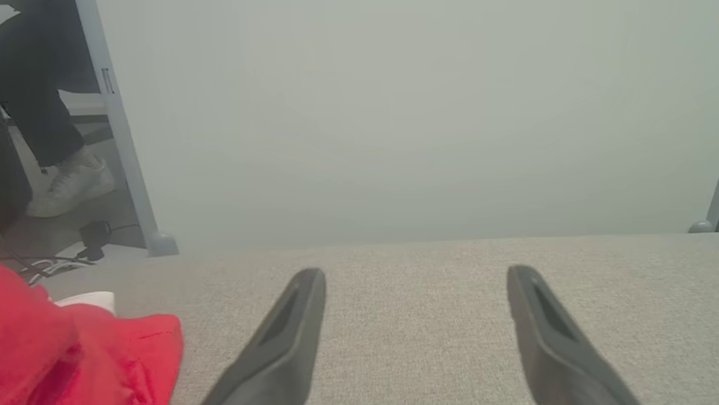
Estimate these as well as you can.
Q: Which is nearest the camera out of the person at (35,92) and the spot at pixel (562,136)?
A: Of the person at (35,92) and the spot at pixel (562,136), the one in front from the camera's view is the spot at pixel (562,136).
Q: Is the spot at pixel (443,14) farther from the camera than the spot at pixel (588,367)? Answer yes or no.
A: yes
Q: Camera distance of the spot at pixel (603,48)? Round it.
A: In camera coordinates, the spot at pixel (603,48) has a depth of 62 cm.
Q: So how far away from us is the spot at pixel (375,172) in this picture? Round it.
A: The image puts the spot at pixel (375,172) at a depth of 71 cm.
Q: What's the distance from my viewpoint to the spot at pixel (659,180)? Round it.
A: The camera sees the spot at pixel (659,180) at a depth of 71 cm.
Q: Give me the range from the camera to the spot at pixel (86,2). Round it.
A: Along the camera's viewing axis, the spot at pixel (86,2) is 63 cm out.
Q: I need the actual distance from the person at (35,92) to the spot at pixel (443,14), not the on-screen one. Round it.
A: The Euclidean distance from the person at (35,92) to the spot at pixel (443,14) measures 121 cm.
